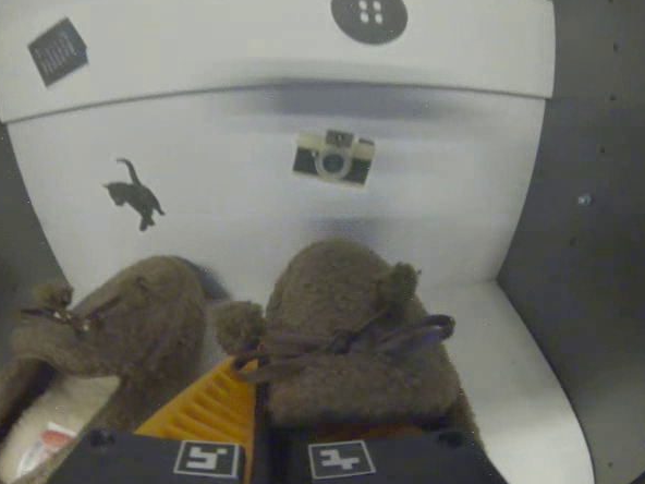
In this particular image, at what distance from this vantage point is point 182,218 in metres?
0.211

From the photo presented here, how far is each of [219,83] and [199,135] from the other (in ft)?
0.118

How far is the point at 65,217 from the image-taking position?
0.201 meters

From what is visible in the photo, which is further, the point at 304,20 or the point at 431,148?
the point at 431,148

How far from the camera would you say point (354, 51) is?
15.9cm

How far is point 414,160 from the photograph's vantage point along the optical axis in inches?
7.96

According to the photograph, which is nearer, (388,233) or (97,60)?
(97,60)

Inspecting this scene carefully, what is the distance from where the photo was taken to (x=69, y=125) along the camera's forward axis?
16.2 cm

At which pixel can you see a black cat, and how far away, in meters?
(134, 196), 0.197 meters

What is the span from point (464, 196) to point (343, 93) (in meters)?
0.111

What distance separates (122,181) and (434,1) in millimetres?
227

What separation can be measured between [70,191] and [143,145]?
0.072 m

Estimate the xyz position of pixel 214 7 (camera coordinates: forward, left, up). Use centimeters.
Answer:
(13.7, 5.2, 14.0)

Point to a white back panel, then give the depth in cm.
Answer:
(265, 183), 20.2 cm

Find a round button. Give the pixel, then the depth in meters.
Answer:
(369, 12), 0.148 meters

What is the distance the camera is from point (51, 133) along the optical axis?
163 millimetres

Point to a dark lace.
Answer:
(363, 341)

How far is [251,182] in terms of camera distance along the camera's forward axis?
0.200 meters

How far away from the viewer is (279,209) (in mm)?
214

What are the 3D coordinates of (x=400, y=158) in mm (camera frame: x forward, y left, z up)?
(201, -47, 56)

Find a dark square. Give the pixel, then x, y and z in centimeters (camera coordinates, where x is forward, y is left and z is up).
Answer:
[58, 51], at (13.2, 15.4, 12.7)
